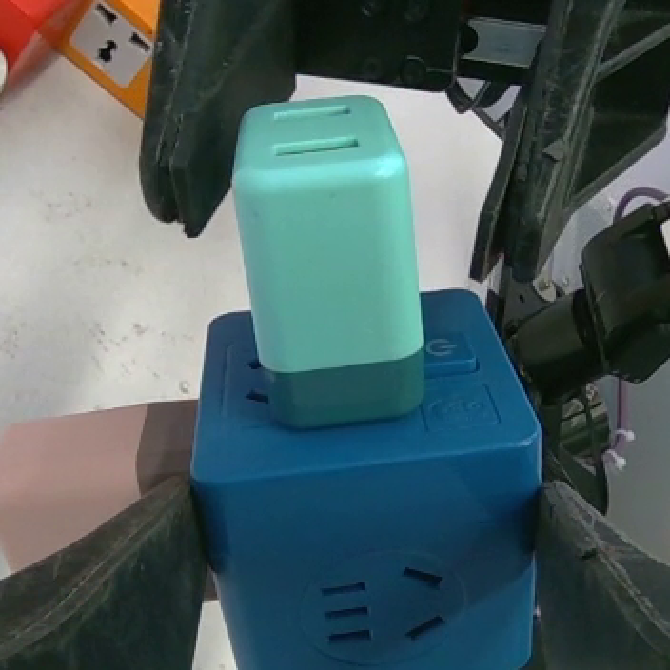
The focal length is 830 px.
### Does the teal plug come in wider than 0.052 m?
Options: Yes | No
No

### Which way in the image, up or down, should the robot move the blue cube socket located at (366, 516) to put it at the teal plug?
Options: down | up
up

